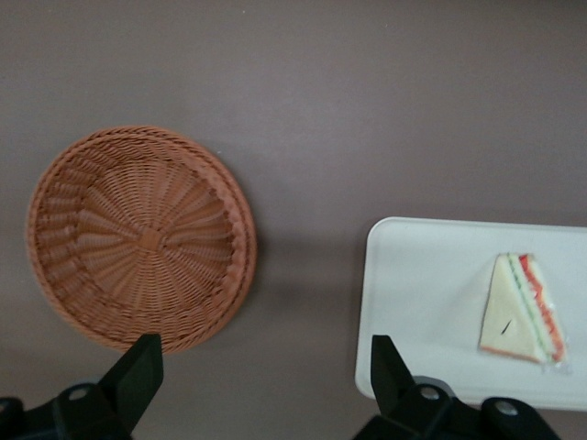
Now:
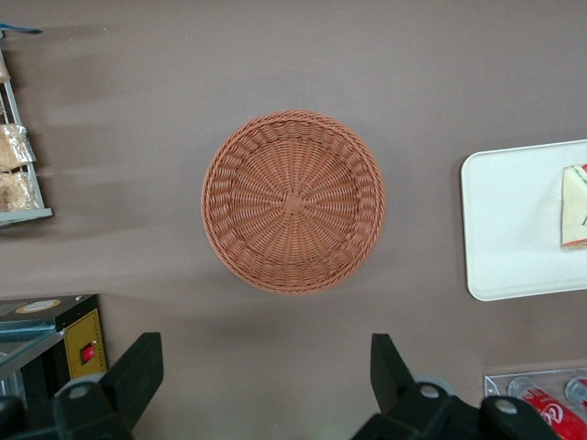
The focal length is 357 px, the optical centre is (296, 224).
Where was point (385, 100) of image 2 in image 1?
[287, 131]
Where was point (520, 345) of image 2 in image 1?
out of view
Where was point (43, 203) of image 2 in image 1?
out of view
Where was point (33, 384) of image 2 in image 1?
out of view
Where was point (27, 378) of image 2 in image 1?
out of view
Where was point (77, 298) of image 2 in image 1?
out of view
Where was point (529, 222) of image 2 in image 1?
[444, 312]
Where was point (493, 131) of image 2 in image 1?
[418, 194]
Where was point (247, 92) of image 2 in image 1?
[116, 92]
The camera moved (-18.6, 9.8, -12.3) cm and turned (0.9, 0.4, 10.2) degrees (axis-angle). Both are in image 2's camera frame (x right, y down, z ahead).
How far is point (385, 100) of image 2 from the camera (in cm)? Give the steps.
Same point in image 1: (287, 131)
Lens distortion: small
Corrected for the turn = (287, 131) rotated by (-0.9, -0.4, -10.2) degrees = (269, 140)
Shift in x = 269 − 385 = -116 px
Pixels from centre = 269 − 296 = -27 px
Depth = (focal length × move right − pixels from centre × move ahead) ÷ shift = (357 × (-18.6) − (-27) × (-12.3)) ÷ (-116) = (-6640.2 − 332.1) ÷ (-116) = -6972.3 ÷ (-116) = 60.1 cm
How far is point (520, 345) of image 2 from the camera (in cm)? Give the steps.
Same point in image 1: out of view, so can't triangulate
Depth ≈ 65.1 cm
